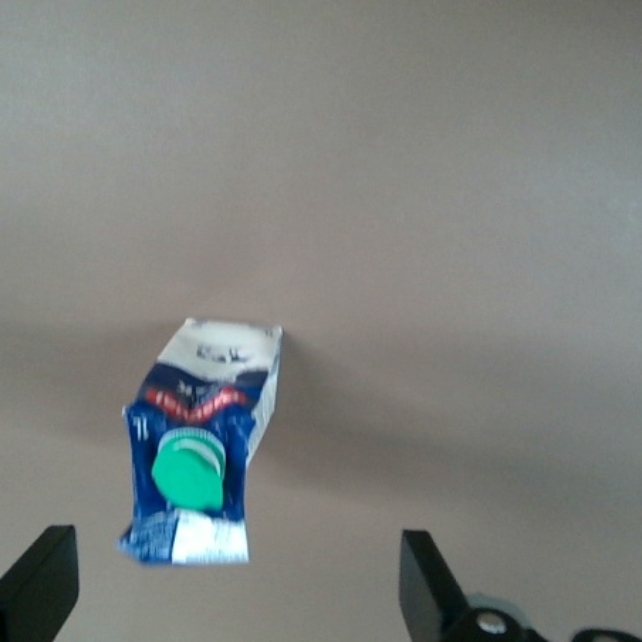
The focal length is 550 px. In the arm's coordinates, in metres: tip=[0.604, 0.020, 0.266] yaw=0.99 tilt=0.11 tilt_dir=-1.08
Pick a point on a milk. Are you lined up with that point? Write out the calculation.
Milk: pixel (200, 442)
Where the gripper would land: (274, 382)
Gap right in the image ≈ -0.029 m
Gap up in the image ≈ -0.003 m
Image right, in the arm's axes = (cos(yaw), sin(yaw)) = (cos(0.99), sin(0.99)) = (0.549, 0.836)
Image up, in the arm's axes = (-sin(yaw), cos(yaw)) = (-0.836, 0.549)
Move = gap right × image right + gap up × image up = -0.029 × (0.549, 0.836) + (-0.003) × (-0.836, 0.549) = (-0.013, -0.026) m
Target = tip + move = (0.604, 0.020) + (-0.013, -0.026) = (0.591, -0.006) m
Distance to move = √((-0.013)² + (-0.026)²) = 0.029 m
Lined up (within 0.02 m)? 0.029 ≥ 0.02, so no
